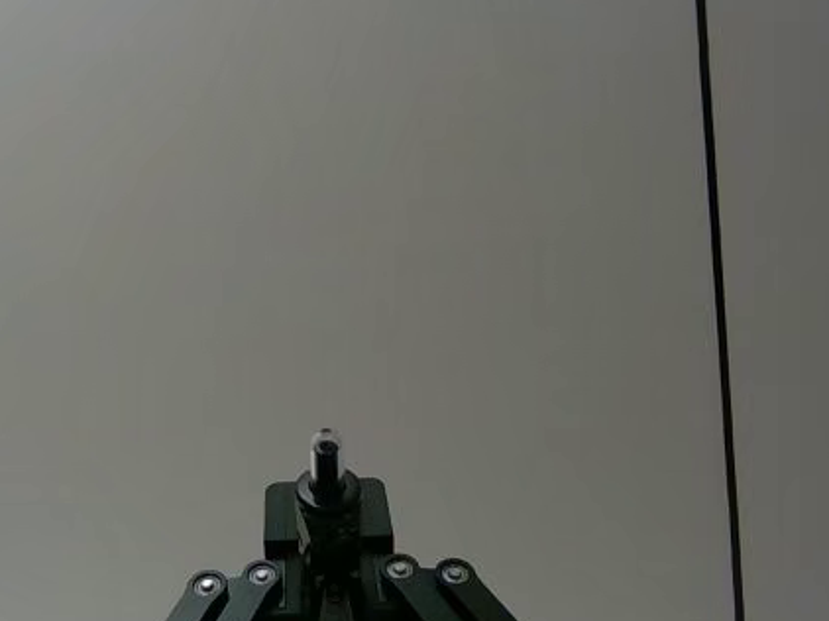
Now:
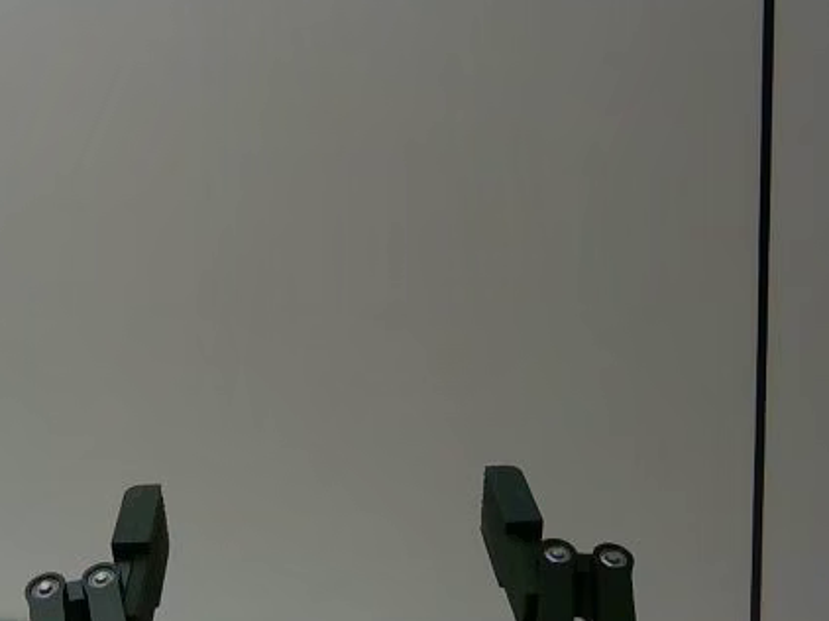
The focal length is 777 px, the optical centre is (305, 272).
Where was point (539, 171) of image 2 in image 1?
[516, 271]
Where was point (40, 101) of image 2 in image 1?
[74, 216]
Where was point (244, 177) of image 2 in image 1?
[256, 280]
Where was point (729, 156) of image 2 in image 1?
[683, 255]
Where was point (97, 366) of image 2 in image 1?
[128, 449]
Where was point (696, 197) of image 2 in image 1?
[657, 291]
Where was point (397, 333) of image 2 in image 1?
[398, 415]
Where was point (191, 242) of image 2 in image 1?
[211, 338]
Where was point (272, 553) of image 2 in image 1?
hidden
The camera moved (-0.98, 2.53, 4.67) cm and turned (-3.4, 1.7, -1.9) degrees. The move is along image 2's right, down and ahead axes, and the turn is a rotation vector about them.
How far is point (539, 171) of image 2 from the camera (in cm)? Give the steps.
Same point in image 1: (516, 271)
Lens distortion: small
With the camera's turn undone = (516, 271) rotated by (3.4, -1.7, 1.9) degrees = (492, 232)
Shift in y = 232 − 171 = 61 px
Pixels from centre = 232 − 272 = -40 px
Depth = (focal length × move down − pixels from centre × move ahead) ÷ shift = (777 × 2.53 − (-40) × 4.67) ÷ 61 = (1965.81 − (-186.8)) ÷ 61 = 2152.61 ÷ 61 = 35.3 cm
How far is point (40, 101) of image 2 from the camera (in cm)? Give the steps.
Same point in image 1: (74, 216)
Lens distortion: small
With the camera's turn undone = (74, 216) rotated by (3.4, -1.7, 1.9) degrees = (50, 160)
Shift in y = 160 − 101 = 59 px
Pixels from centre = 160 − 272 = -112 px
Depth = (focal length × move down − pixels from centre × move ahead) ÷ shift = (777 × 2.53 − (-112) × 4.67) ÷ 59 = (1965.81 − (-523.04)) ÷ 59 = 2488.85 ÷ 59 = 42.2 cm
